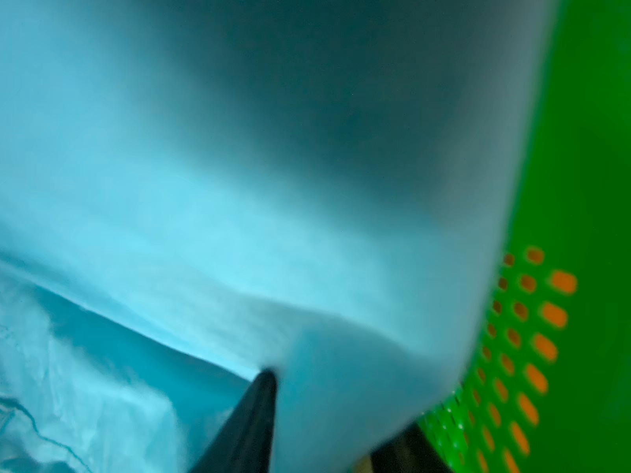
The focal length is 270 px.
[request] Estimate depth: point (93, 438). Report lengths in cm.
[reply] Roughly 12.5 centimetres
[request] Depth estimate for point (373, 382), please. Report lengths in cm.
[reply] Roughly 9.0 centimetres
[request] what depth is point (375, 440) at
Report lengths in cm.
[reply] Roughly 7.7 centimetres
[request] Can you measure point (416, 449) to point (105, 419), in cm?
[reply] Roughly 13.4 centimetres
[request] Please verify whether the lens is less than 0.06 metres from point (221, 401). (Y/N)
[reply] N
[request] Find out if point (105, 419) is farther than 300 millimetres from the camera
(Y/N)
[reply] N
